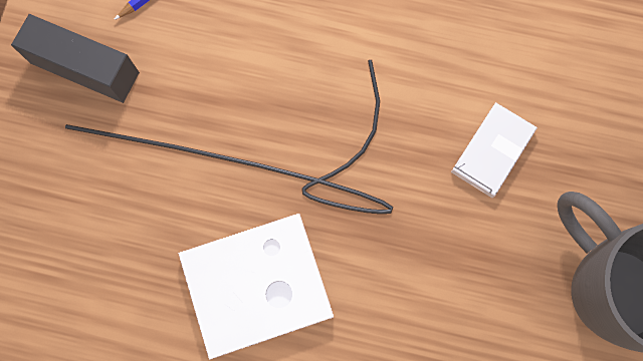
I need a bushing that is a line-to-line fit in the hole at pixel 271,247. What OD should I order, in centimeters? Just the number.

1.3

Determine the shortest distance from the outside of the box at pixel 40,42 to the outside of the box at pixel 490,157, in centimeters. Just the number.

25.7

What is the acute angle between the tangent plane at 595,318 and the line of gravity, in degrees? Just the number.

3

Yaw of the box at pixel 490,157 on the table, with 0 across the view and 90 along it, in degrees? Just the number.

56

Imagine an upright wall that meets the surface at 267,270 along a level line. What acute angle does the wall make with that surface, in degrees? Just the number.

90

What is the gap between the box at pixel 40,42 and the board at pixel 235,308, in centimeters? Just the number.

13.0

